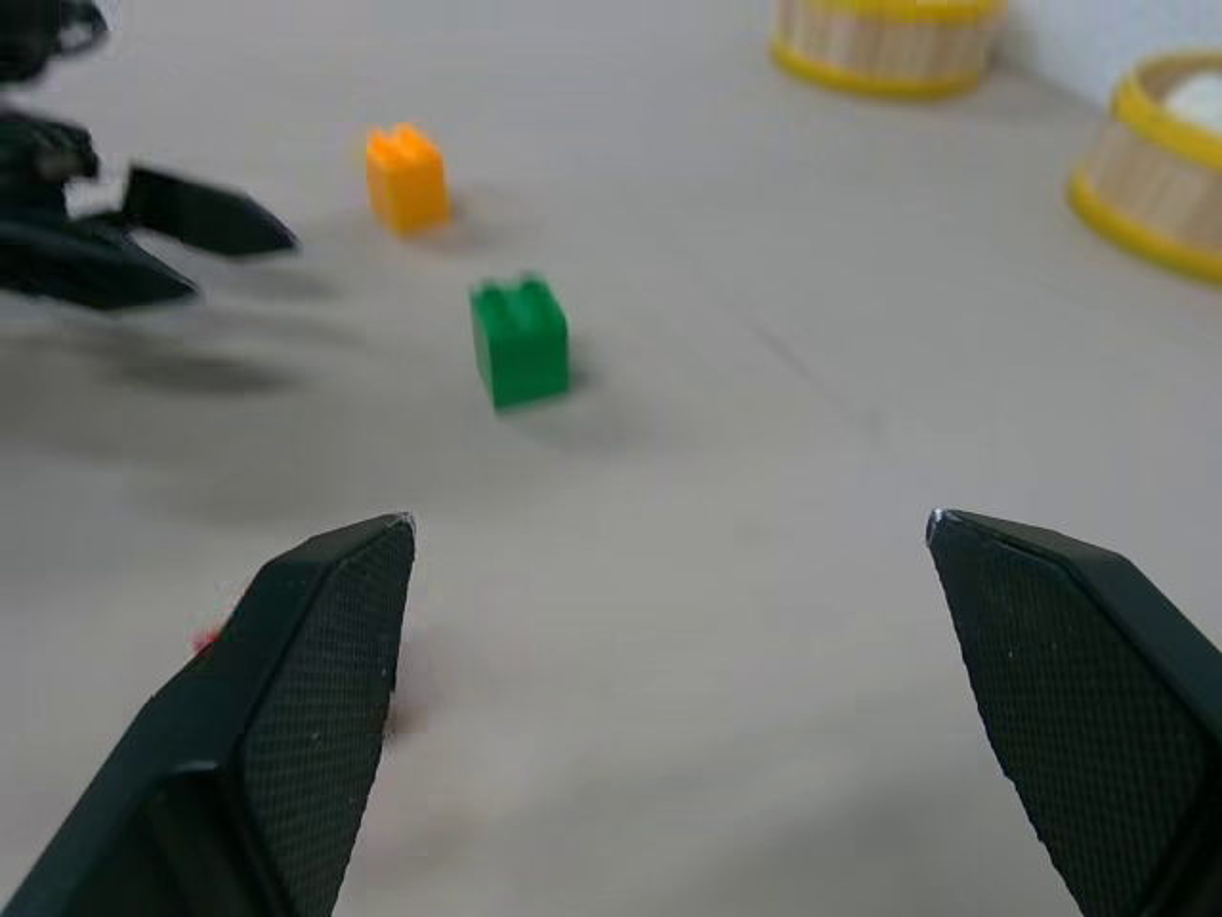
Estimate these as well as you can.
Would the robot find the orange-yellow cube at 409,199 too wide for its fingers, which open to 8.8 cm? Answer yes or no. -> No.
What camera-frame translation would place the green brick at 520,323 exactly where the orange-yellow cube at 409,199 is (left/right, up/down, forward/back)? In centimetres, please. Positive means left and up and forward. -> 6.3, 7.6, 9.1
